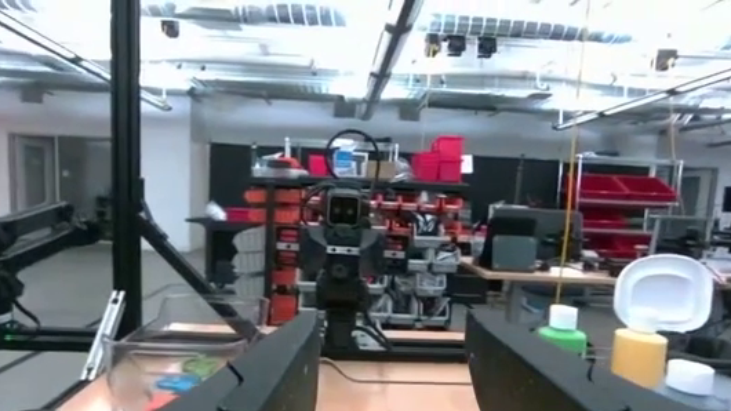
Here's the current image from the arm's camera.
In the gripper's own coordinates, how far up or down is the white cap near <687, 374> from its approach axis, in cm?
Down: 14.4 cm.

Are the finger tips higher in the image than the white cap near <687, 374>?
Yes.

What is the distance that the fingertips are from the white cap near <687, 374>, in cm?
33.0 cm.

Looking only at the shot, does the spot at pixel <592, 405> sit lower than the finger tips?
Yes.

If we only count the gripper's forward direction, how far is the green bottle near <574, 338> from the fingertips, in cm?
31.2 cm.

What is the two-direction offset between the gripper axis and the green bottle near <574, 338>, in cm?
Right: 22.9 cm, then down: 19.7 cm.

